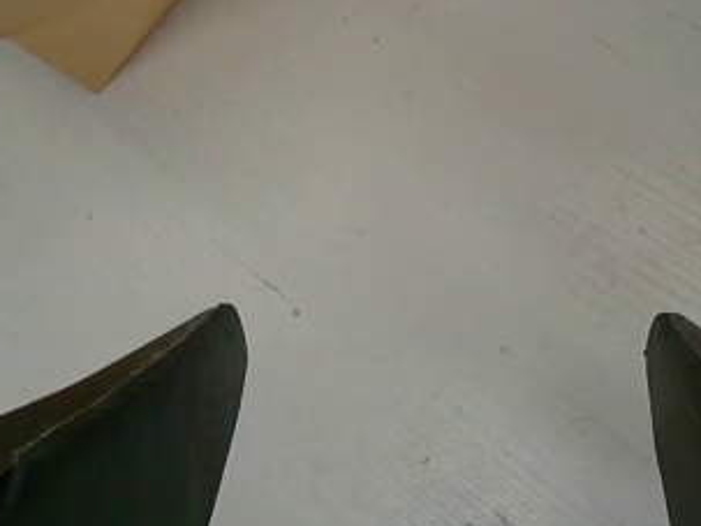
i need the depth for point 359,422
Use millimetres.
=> 305
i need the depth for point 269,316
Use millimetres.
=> 321
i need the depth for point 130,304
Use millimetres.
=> 340
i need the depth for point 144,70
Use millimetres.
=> 350
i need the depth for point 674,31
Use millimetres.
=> 283
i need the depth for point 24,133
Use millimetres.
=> 364
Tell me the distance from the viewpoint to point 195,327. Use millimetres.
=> 137
